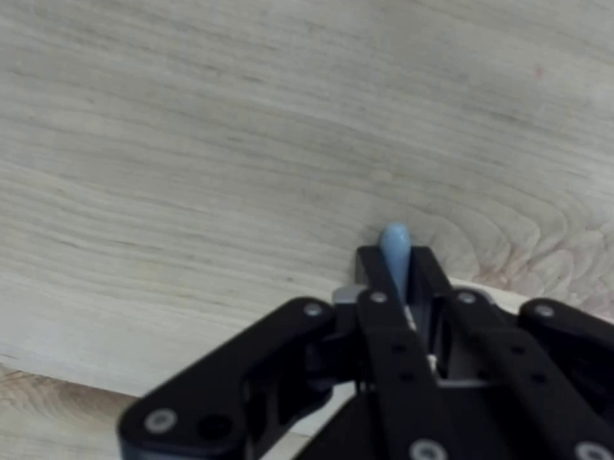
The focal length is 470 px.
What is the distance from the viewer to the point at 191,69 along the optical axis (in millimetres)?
155

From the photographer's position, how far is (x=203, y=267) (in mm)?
176

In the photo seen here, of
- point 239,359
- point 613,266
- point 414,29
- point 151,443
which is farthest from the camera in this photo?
point 613,266

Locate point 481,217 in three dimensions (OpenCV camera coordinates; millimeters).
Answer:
(63, -5, 169)

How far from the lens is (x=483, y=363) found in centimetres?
9.9

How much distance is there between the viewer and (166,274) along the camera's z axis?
177 millimetres

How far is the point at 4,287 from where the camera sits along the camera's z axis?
0.180m

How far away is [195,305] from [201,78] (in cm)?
8.4

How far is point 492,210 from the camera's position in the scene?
16.8 cm

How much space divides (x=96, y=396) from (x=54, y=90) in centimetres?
12.1

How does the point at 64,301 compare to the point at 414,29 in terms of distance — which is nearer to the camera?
the point at 414,29

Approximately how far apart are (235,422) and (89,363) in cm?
12.9

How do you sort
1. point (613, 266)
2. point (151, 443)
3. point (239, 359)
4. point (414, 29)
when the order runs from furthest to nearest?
1. point (613, 266)
2. point (414, 29)
3. point (239, 359)
4. point (151, 443)

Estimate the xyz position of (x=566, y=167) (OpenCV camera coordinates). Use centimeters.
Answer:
(9.1, -2.2, 16.3)

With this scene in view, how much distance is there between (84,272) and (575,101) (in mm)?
185

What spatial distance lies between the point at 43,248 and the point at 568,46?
195 millimetres

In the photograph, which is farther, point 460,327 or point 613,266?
point 613,266

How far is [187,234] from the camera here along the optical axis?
0.565 ft

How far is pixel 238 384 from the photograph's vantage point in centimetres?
9.3

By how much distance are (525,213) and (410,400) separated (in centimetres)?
11.3

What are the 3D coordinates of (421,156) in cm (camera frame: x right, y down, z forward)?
(4.0, -2.6, 16.3)

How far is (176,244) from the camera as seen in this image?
0.173 m

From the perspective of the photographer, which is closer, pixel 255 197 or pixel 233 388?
pixel 233 388
